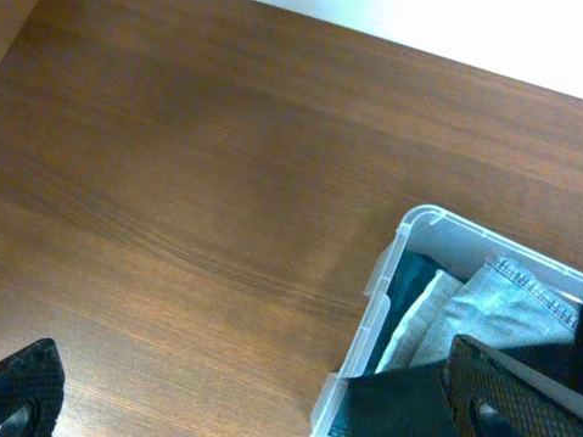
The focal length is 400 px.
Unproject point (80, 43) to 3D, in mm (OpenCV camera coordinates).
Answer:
(-321, -267, 574)

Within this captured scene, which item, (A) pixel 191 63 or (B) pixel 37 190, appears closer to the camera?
(B) pixel 37 190

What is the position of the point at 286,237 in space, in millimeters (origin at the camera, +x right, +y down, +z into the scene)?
(-8, 25, 519)

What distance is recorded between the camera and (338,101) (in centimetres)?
57.8

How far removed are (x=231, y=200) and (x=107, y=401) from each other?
0.289m

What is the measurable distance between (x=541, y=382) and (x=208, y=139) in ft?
1.708

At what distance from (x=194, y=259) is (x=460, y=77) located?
0.468m

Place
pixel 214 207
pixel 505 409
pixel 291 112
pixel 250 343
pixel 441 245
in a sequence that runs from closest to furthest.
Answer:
1. pixel 505 409
2. pixel 441 245
3. pixel 250 343
4. pixel 214 207
5. pixel 291 112

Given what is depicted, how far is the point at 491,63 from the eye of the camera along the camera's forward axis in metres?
0.595

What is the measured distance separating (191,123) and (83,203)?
0.185 m

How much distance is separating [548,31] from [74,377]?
0.729 m

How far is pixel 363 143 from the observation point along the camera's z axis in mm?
563

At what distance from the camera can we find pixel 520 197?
55.9 cm

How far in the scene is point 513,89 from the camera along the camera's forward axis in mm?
602

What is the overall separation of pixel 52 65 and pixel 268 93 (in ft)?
1.073

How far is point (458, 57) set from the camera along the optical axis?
0.604 m

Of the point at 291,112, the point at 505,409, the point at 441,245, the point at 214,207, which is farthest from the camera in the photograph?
the point at 291,112

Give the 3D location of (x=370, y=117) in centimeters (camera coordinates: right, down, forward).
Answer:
(11.1, -14.4, 57.5)

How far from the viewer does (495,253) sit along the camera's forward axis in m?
0.410

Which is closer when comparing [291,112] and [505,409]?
[505,409]

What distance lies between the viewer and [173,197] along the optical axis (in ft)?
1.714

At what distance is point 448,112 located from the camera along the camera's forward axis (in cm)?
58.6

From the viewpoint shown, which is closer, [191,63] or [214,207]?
[214,207]
